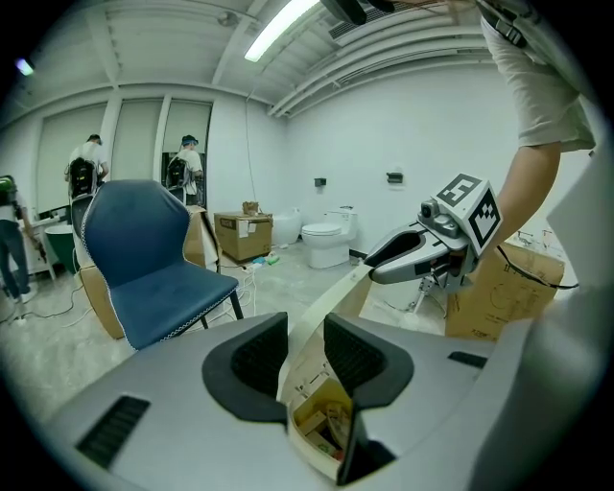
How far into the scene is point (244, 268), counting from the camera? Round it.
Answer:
about 1.4 m
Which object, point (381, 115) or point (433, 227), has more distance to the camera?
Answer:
point (381, 115)
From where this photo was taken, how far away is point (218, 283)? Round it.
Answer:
about 0.5 m
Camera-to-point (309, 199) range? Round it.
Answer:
about 2.6 m
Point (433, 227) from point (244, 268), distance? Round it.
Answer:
about 1.5 m
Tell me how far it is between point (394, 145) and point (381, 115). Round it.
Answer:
about 0.5 m
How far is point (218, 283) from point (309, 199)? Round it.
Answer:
about 2.3 m
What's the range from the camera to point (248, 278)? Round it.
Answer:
about 1.3 m
